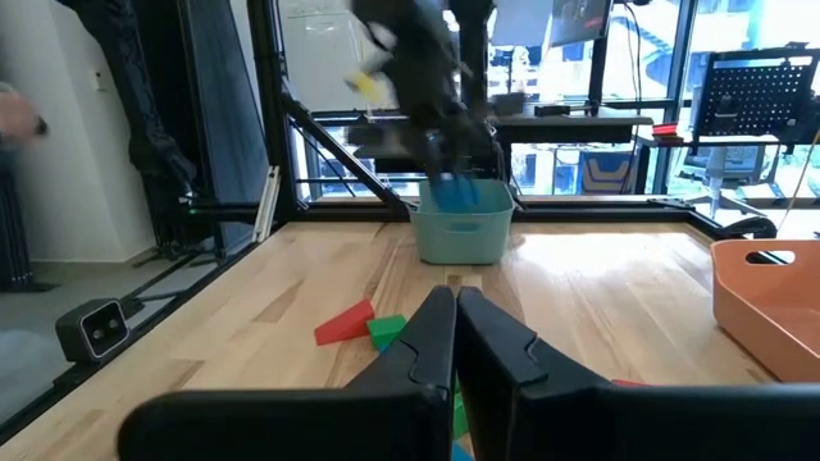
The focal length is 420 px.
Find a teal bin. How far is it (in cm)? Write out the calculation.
Location: (459, 237)
Endpoints: (411, 222), (510, 222)
Apparent size = 510 − 411 = 99 px
Real size ≈ 13.4 cm
Distance from the camera = focal length × real size / apparent size = 420 × 13.4 / 99 = 56.8 cm
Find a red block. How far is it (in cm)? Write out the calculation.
Location: (346, 327)
Endpoints: (319, 345), (373, 312)
Apparent size = √((373 − 319)² + (345 − 312)²) = 63 px
Real size ≈ 6.3 cm
Distance from the camera = focal length × real size / apparent size = 420 × 6.3 / 63 = 42.0 cm
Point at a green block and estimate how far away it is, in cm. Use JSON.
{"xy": [386, 327], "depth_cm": 40.9}
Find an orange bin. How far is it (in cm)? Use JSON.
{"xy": [766, 293], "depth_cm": 43.3}
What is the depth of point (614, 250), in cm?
62.4
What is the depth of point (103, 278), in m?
2.577
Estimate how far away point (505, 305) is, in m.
0.482
